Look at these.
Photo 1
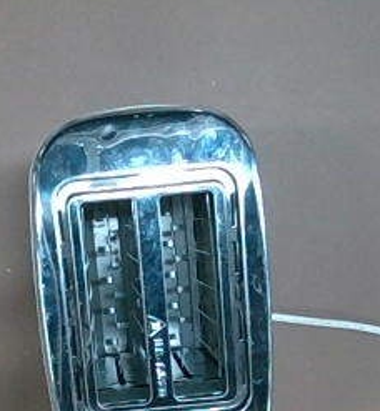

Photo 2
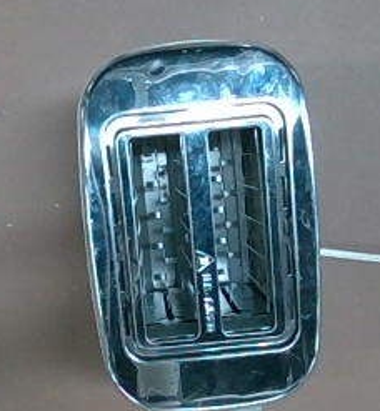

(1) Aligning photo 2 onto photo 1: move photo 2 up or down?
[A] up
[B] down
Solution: B
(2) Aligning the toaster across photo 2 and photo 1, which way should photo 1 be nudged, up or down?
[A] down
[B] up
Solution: B
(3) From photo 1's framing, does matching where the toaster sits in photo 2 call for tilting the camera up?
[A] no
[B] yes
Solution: A
